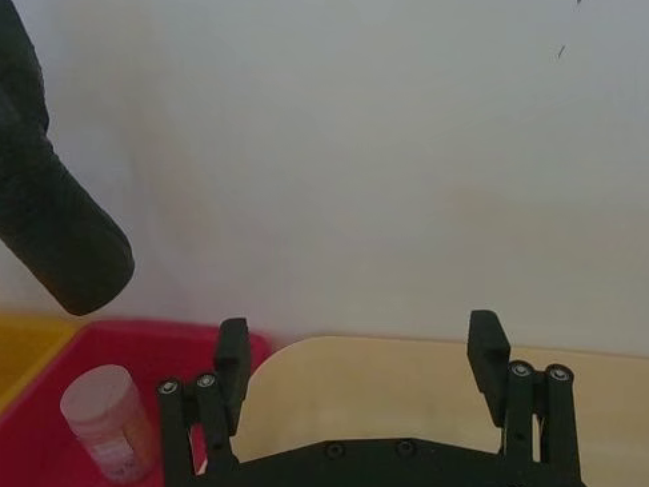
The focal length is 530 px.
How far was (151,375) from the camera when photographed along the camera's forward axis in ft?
1.571

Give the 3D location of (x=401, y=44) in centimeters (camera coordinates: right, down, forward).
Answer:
(4.3, -11.0, 28.3)

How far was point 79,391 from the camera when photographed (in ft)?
1.281

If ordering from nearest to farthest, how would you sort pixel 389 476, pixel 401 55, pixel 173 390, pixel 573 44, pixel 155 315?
1. pixel 389 476
2. pixel 173 390
3. pixel 573 44
4. pixel 401 55
5. pixel 155 315

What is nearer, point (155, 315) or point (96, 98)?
point (96, 98)

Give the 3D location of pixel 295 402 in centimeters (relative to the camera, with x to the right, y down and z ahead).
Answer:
(-2.3, 12.4, 42.0)

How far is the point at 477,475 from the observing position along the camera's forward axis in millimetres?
101

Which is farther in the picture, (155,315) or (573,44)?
(155,315)

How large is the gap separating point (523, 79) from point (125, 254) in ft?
0.775

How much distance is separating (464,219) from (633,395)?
159 millimetres

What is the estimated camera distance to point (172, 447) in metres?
0.128

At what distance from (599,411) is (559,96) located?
8.46 inches

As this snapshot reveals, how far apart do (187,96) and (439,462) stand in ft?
0.992

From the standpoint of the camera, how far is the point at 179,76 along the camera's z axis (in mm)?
341

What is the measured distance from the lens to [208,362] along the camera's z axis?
0.453m

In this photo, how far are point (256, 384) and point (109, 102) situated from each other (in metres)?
0.227

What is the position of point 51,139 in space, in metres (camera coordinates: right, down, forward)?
(-0.210, -0.080, 0.403)

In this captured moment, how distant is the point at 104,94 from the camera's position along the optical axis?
36.5 cm

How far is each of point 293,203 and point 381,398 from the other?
0.172m

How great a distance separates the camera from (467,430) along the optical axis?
15.78 inches

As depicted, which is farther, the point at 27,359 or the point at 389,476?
the point at 27,359

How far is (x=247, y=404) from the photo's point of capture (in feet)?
1.219

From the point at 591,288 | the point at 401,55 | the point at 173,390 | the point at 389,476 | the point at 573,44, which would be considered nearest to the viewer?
the point at 389,476
